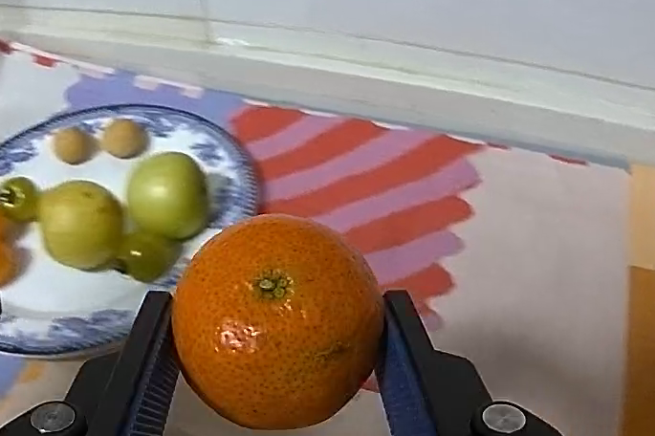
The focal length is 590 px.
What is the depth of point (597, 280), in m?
0.276
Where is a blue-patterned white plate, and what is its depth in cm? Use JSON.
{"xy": [57, 312], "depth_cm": 29.0}
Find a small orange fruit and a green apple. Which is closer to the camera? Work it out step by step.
Small orange fruit: at (275, 303), depth ~ 9.7 cm
Green apple: at (169, 196), depth ~ 30.7 cm
Compare the depths: 9.7 < 30.7
Answer: small orange fruit
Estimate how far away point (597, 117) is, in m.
0.322
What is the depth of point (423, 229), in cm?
32.1
